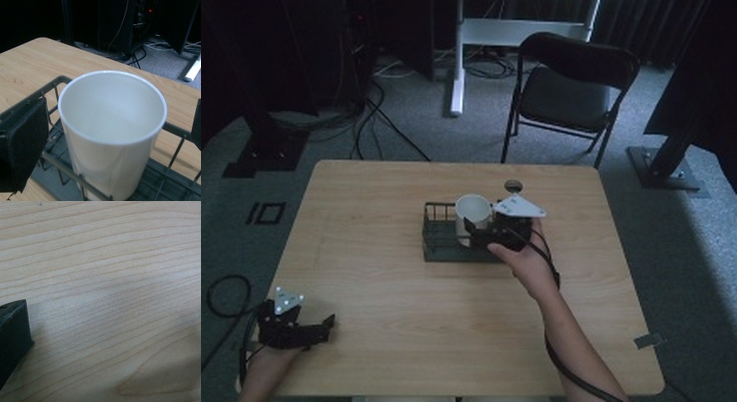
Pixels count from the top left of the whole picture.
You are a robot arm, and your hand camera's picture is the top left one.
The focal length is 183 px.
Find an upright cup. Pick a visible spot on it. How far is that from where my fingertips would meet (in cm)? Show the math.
Where the fingertips would meet: pixel (116, 111), depth ≈ 11.2 cm
Upright cup: pixel (113, 126), depth ≈ 17.4 cm
Forward = object depth − fingertip depth = 17.4 − 11.2 = 6.2 cm
Right of the fingertips ≈ 0.2 cm
Down from the fingertips ≈ 1.8 cm
Total distance = √(forward² + right² + down²) = √(6.2² + 0.2² + 1.8²) = 6.5 cm
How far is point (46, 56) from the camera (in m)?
0.474
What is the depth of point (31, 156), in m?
0.076
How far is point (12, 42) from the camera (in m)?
1.121
